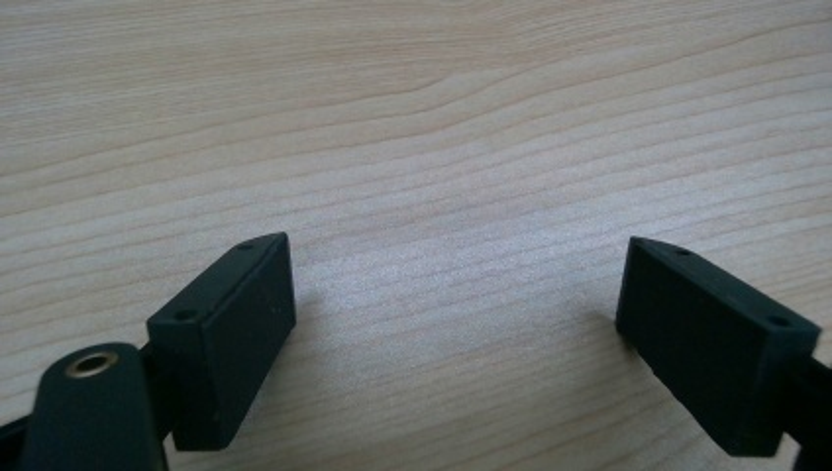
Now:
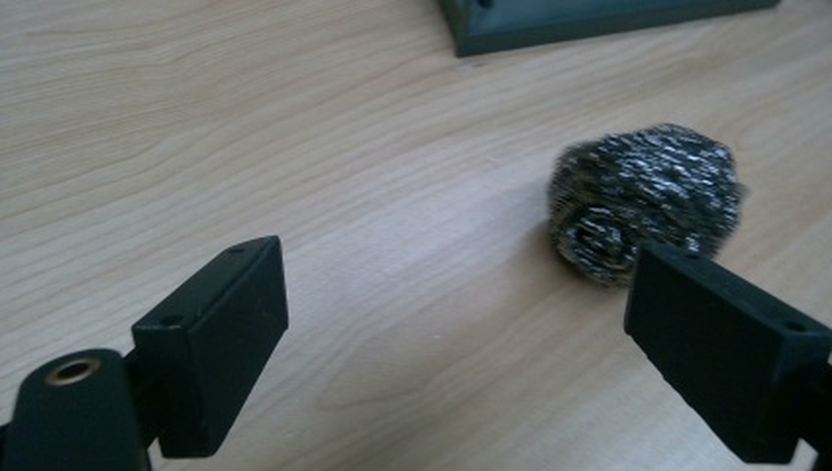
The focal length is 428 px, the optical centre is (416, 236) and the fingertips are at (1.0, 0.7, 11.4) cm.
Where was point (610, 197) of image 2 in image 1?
out of view
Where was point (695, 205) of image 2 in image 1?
out of view
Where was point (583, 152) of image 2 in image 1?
out of view
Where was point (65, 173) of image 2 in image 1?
[336, 96]
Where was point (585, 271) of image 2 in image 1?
out of view
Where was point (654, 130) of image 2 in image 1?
out of view
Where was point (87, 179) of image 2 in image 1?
[358, 107]
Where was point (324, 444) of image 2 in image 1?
out of view
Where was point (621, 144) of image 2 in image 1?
out of view
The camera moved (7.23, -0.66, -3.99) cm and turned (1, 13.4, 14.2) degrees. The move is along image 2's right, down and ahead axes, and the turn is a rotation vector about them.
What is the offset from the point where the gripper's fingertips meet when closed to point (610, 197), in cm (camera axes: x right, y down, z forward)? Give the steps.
Match in image 1: out of view, so can't triangulate
Depth ≈ 13.3 cm
Right of the camera = (x - centre x) · depth / focal length = (610 - 416) · 13.3 / 428 = 6.0 cm
Down from the camera = (y - centre y) · depth / focal length = (197 - 236) · 13.3 / 428 = -1.2 cm
Offset = (right, down, depth) - fingertips = (6.0, -1.2, 13.3) - (1.0, 0.7, 11.4) = (5.0, -1.9, 1.9) cm
Between the fingers? no
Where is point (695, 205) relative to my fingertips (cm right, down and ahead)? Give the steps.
Match in image 1: out of view, so can't triangulate
Depth ≈ 12.8 cm
Right of the camera = (x - centre x) · depth / focal length = (695 - 416) · 12.8 / 428 = 8.3 cm
Down from the camera = (y - centre y) · depth / focal length = (205 - 236) · 12.8 / 428 = -0.9 cm
Offset = (right, down, depth) - fingertips = (8.3, -0.9, 12.8) - (1.0, 0.7, 11.4) = (7.3, -1.6, 1.4) cm
Between the fingers? no
